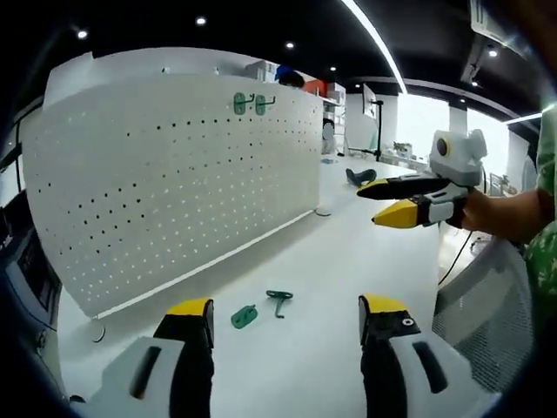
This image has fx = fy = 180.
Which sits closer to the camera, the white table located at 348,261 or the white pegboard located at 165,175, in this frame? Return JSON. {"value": "white pegboard"}
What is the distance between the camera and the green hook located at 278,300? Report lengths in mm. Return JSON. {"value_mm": 282}
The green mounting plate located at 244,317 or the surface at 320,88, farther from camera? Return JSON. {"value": "surface at 320,88"}
